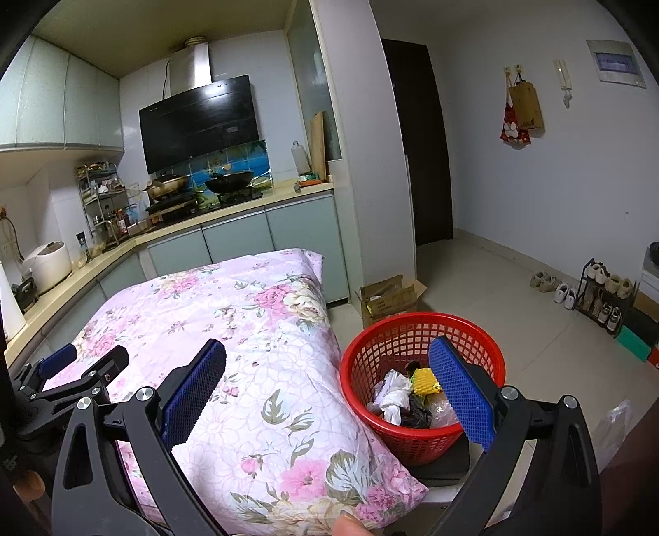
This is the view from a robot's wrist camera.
Q: Distance of the spot at (316,406) from the lens?
[A] 0.11 meters [B] 0.05 meters [C] 0.23 meters
A: [C] 0.23 meters
Q: What's the depth to the spot at (482,168)?
[A] 1.11 meters [B] 2.77 meters [C] 1.75 meters [D] 0.70 meters
A: [C] 1.75 meters
Q: Ranking the spot at (485,274) and the spot at (315,348) by distance from the camera, which comes out farther?
[A] the spot at (315,348) [B] the spot at (485,274)
A: [B] the spot at (485,274)
Q: How far is the spot at (407,255) from me, looking through this camera?
[A] 0.63 meters [B] 1.31 meters
A: [B] 1.31 meters
Q: Could you work out the distance between the spot at (360,258) and the spot at (407,255)?
[A] 0.27 meters [B] 0.54 meters
A: [A] 0.27 meters
Q: Which is nearer in depth, the spot at (234,264) or the spot at (360,258)?
[A] the spot at (360,258) [B] the spot at (234,264)
A: [B] the spot at (234,264)
